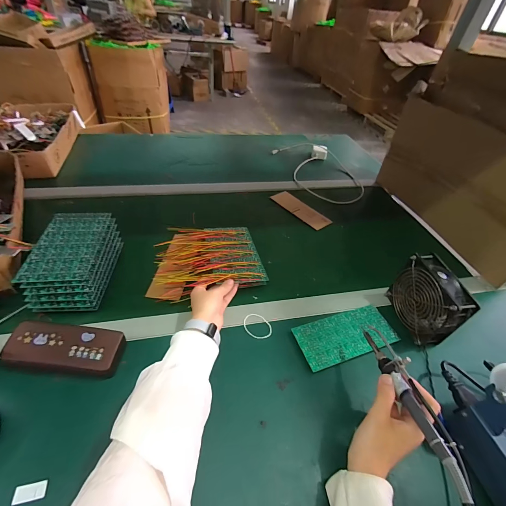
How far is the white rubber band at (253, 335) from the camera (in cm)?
48.4
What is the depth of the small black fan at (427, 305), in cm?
48.2
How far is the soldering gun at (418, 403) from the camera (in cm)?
32.3
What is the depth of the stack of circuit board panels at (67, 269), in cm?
51.4
